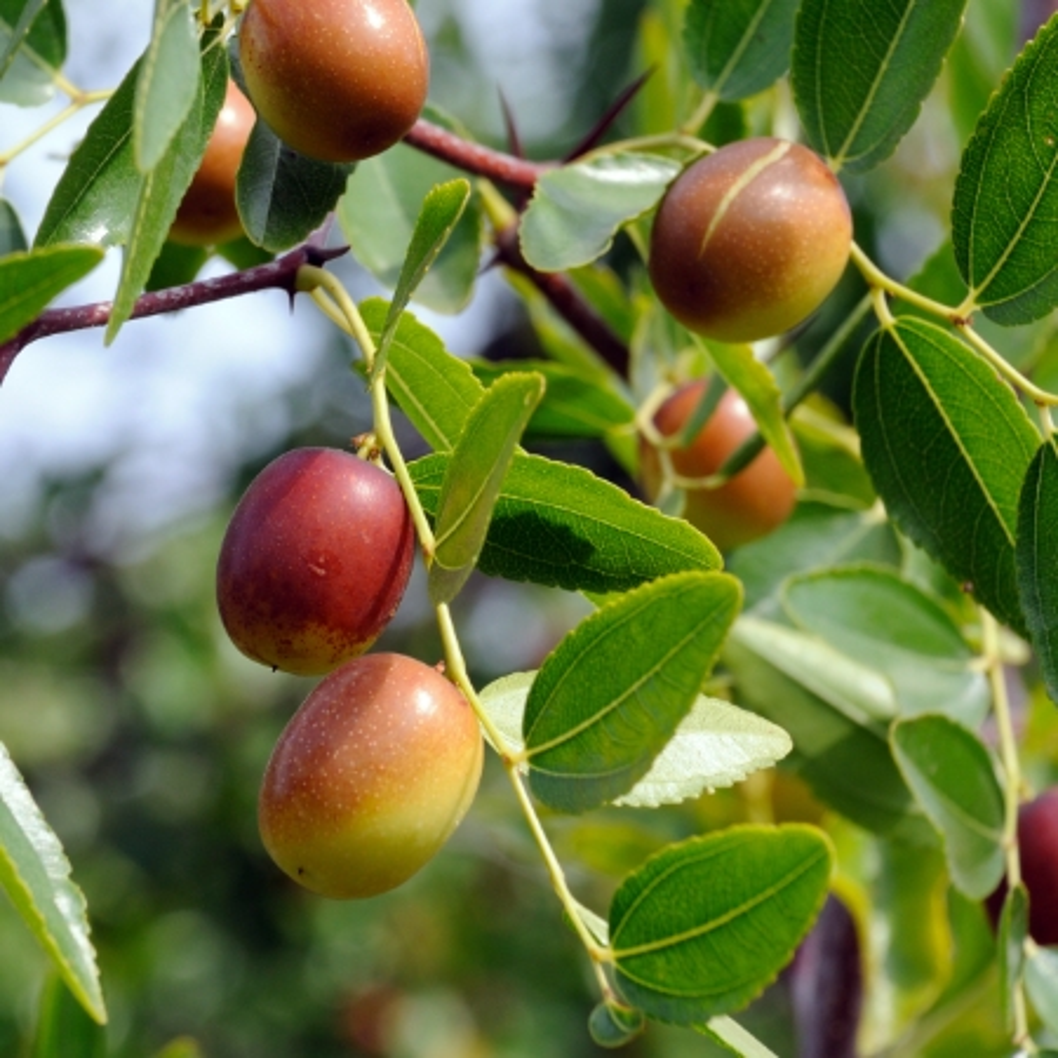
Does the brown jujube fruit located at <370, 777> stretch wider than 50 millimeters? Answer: No
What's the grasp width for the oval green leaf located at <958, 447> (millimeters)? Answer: 19 millimeters
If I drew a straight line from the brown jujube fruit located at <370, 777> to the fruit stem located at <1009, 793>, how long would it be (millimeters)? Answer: 111 millimeters
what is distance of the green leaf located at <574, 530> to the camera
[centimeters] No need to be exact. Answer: 24 centimeters
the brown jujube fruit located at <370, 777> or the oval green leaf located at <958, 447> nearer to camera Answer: The brown jujube fruit
